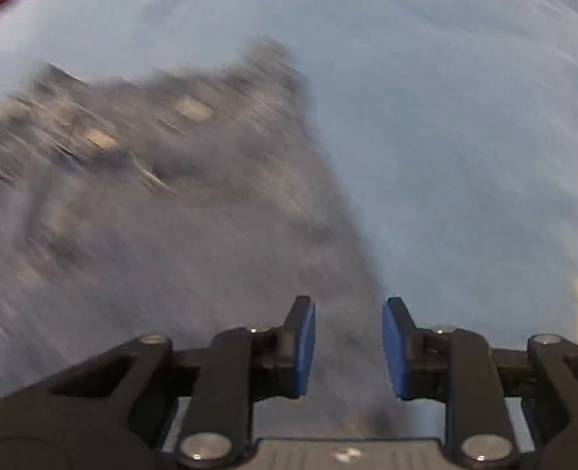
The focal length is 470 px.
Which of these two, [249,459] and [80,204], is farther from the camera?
[80,204]

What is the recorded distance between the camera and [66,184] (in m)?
0.331

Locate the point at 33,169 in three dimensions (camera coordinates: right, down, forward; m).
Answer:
(-0.212, -0.050, 0.351)

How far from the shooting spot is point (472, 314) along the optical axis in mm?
229

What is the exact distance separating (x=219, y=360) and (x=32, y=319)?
0.792ft

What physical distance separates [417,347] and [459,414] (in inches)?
1.29

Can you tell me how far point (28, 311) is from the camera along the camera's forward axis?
0.275 meters

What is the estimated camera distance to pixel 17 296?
283 mm

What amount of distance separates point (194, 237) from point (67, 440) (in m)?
0.231

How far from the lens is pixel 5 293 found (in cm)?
28.6

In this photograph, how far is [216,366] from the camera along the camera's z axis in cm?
8.4

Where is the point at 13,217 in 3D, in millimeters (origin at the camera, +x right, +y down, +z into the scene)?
(-214, -10, 325)

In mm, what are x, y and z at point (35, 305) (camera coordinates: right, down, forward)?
(-165, 47, 277)

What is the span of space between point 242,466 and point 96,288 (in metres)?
0.245

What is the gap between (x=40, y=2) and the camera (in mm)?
574

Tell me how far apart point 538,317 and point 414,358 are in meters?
0.160

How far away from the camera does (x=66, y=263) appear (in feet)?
0.950

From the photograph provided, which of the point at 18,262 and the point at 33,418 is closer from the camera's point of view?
the point at 33,418

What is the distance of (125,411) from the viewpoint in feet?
0.218

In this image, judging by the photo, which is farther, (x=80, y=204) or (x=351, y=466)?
(x=80, y=204)

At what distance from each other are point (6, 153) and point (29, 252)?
0.434ft
